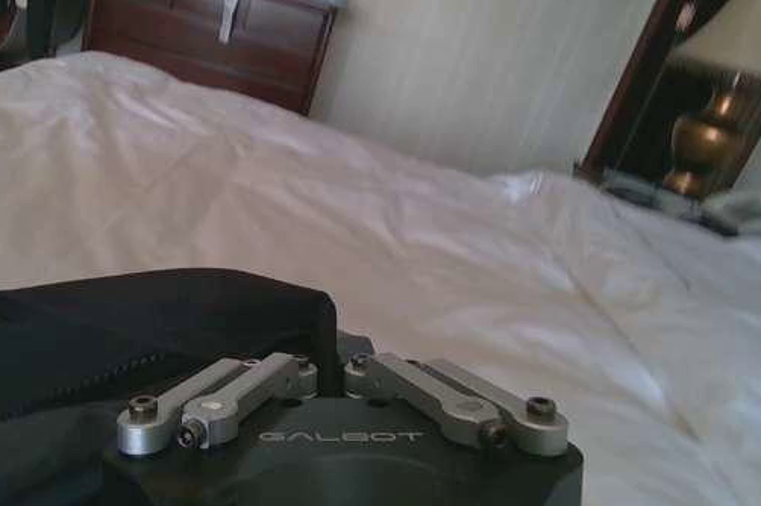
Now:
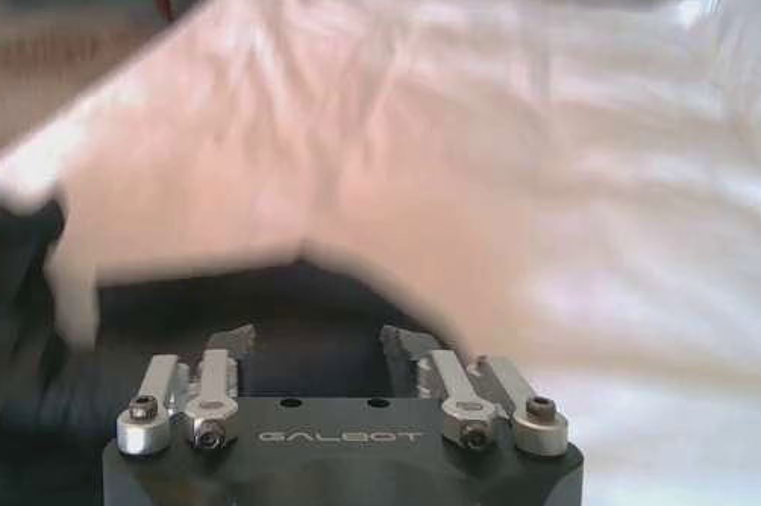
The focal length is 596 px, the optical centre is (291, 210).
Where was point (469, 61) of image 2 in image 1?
[319, 186]
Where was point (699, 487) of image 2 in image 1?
out of view
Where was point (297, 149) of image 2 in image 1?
[96, 240]
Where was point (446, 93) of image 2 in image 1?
[295, 212]
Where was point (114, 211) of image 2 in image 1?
out of view
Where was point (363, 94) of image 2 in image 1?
[196, 194]
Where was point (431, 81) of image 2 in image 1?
[278, 196]
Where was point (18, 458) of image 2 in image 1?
out of view
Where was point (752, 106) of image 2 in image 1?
[601, 282]
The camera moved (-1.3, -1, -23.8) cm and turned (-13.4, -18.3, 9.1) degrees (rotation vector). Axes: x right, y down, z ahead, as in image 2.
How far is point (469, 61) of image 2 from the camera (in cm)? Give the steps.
Match in image 1: (319, 186)
Lens distortion: small
Corrected for the turn = (319, 186) rotated by (13.4, 18.3, -9.1) degrees = (508, 14)
Parallax in y = 14 - 61 = -47 px
Pixels from centre = 14 - 210 = -196 px
Depth = (focal length * move down - pixels from centre * move ahead) / parallax = (596 * (-1) - (-196) * (-23.8)) / (-47) = (-596 - 4664.8) / (-47) = -5260.8 / (-47) = 111.9 cm
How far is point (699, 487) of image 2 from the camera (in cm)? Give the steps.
Match in image 1: out of view, so can't triangulate
Depth ~ 44.1 cm
